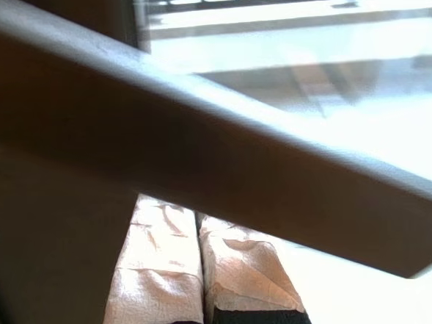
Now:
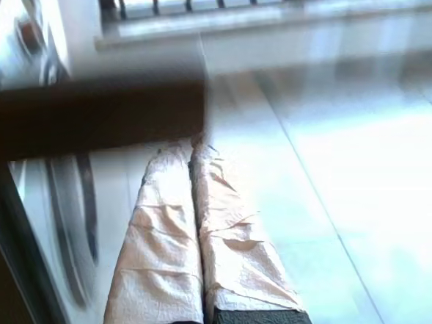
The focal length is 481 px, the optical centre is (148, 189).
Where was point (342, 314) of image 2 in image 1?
[390, 321]
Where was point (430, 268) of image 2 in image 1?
out of view
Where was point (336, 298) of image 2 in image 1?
[383, 305]
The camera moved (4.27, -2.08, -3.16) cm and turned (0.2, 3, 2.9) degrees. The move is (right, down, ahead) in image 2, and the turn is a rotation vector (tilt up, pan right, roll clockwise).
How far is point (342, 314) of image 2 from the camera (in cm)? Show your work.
Match in image 1: (390, 321)
Lens distortion: small
With the camera's turn undone = (390, 321) rotated by (-0.2, -3, -2.9) degrees = (366, 308)
Shift in x = 366 − 342 = 24 px
Pixels from centre = 366 − 148 = 218 px
Depth = (focal length × move right − pixels from centre × move ahead) / shift = (481 × 4.27 − 218 × (-3.16)) / 24 = (2053.87 − (-688.88)) / 24 = 2742.75 / 24 = 114.3 cm
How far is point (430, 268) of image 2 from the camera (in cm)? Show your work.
Match in image 1: out of view, so can't triangulate
Depth ≈ 121.6 cm
